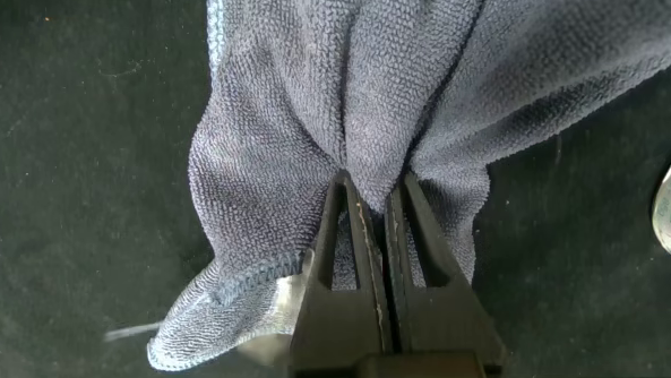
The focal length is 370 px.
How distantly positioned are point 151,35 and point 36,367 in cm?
17.8

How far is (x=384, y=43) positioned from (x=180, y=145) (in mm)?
78

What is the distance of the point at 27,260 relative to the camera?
0.156 m

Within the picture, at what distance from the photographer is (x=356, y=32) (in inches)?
4.01

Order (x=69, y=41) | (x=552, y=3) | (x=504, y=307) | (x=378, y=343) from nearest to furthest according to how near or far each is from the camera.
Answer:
(x=378, y=343) → (x=552, y=3) → (x=69, y=41) → (x=504, y=307)

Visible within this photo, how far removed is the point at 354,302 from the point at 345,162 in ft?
0.169

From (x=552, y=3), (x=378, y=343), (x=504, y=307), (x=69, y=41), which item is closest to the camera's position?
(x=378, y=343)

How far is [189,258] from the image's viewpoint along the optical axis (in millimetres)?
149

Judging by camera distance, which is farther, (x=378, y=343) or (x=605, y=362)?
(x=605, y=362)

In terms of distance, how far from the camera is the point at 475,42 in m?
0.105

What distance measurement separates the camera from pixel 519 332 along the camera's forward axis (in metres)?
0.154

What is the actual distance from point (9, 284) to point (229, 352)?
0.333ft

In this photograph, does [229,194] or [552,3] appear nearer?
[552,3]

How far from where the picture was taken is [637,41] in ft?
0.305

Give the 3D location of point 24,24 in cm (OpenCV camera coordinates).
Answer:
(-10.1, -5.3, 11.8)

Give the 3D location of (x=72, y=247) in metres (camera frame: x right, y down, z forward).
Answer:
(-0.109, 0.024, 0.152)

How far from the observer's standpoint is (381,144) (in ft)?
0.361

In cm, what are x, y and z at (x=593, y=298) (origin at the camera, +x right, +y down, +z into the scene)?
(10.4, 4.4, 14.5)

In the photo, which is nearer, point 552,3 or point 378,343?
point 378,343

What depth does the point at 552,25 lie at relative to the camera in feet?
0.317

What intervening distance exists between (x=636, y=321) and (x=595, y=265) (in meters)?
0.036

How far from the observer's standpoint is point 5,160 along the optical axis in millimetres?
138

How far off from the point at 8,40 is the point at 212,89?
71mm
